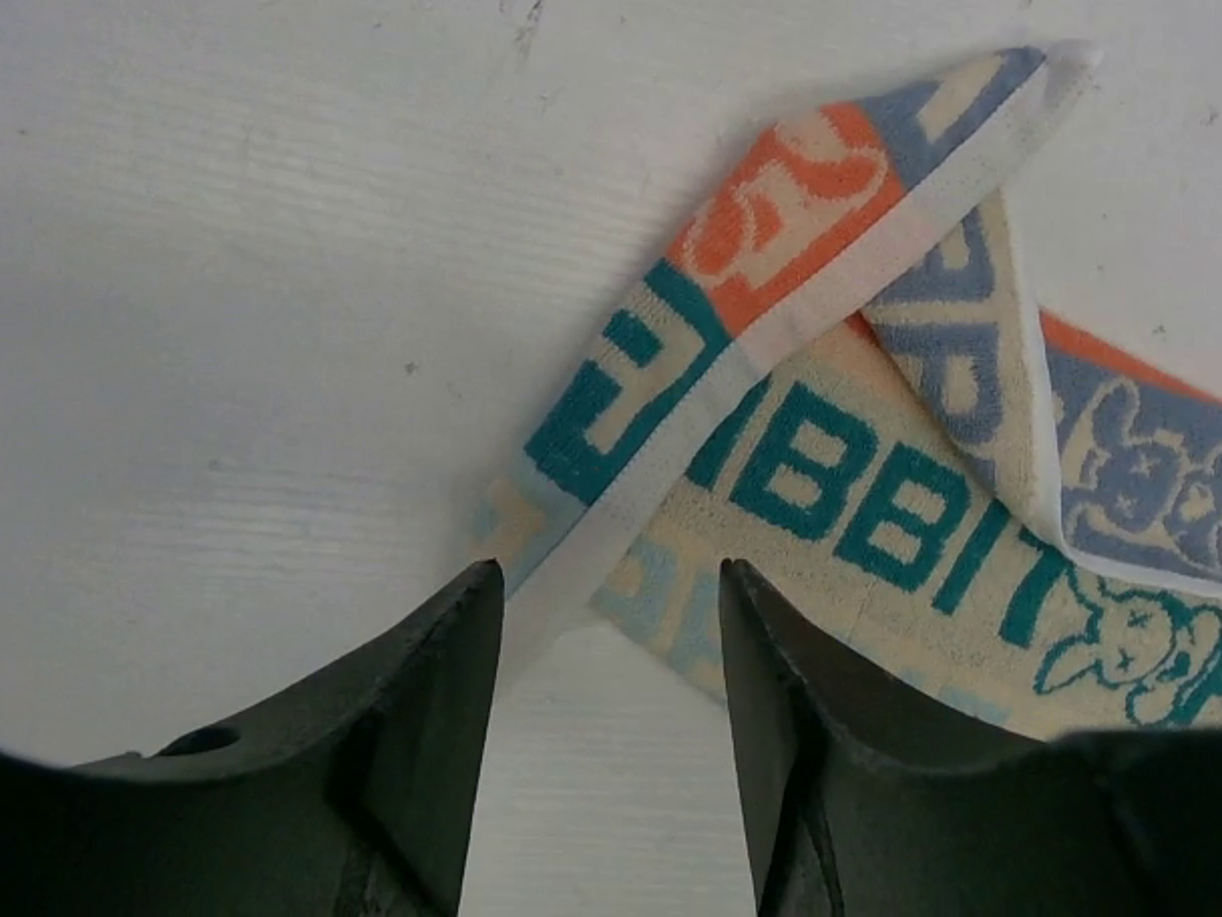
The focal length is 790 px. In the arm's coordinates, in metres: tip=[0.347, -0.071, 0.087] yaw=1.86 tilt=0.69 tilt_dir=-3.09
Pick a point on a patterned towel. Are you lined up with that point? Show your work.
Patterned towel: at (1001, 505)
Spot straight below the gripper: (575, 491)
Offset right in the picture ≈ 0.138 m
Offset up in the picture ≈ -0.013 m
Picture right, in the arm's axes = (cos(yaw), sin(yaw)) = (cos(1.86), sin(1.86)) = (-0.285, 0.958)
Picture up, in the arm's axes = (-sin(yaw), cos(yaw)) = (-0.958, -0.285)
Move = offset right * picture right + offset up * picture up = 0.138 * (-0.285, 0.958) + (-0.013) * (-0.958, -0.285) = (-0.027, 0.136) m
Target = tip + move = (0.347, -0.071) + (-0.027, 0.136) = (0.320, 0.065) m
Distance to move = sqrt((-0.027)^2 + 0.136^2) = 0.139 m
Lined up (within 0.02 m)? 0.139 >= 0.02, so no
